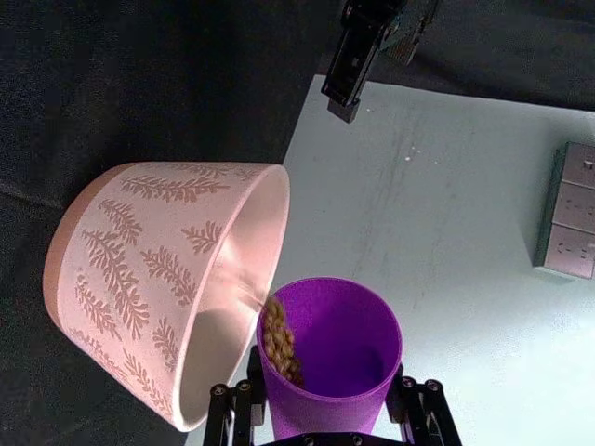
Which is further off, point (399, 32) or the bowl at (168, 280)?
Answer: Point (399, 32) is further.
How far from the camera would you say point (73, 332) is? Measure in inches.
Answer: Roughly 6.2 inches.
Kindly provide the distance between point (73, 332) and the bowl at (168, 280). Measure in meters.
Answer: Estimated: 0.064 meters.
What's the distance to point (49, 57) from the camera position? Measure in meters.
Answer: 0.130 meters.
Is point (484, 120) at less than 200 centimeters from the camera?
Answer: Yes
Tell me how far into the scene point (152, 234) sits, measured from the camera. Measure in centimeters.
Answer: Roughly 14.0 centimeters from the viewpoint.
